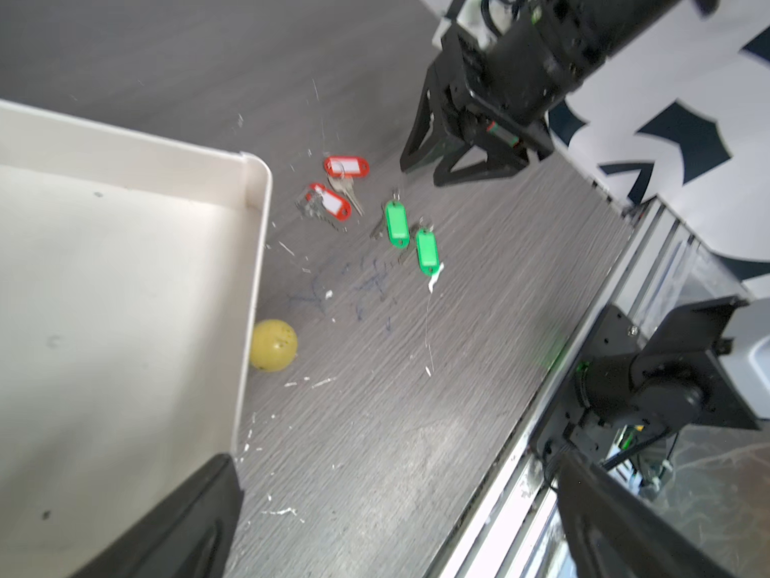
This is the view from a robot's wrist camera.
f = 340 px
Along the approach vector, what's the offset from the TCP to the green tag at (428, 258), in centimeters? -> Approx. 27.2 centimeters
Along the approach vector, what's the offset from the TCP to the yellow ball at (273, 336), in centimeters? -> Approx. 9.8 centimeters
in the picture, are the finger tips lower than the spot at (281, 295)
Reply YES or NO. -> YES
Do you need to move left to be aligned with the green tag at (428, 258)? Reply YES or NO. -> NO
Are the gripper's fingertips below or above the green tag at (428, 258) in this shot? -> Below
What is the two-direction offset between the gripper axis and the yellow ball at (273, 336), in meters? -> Left 0.068 meters / down 0.026 meters
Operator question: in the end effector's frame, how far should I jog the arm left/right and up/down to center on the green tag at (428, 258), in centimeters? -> Right 3.9 centimeters / down 5.4 centimeters
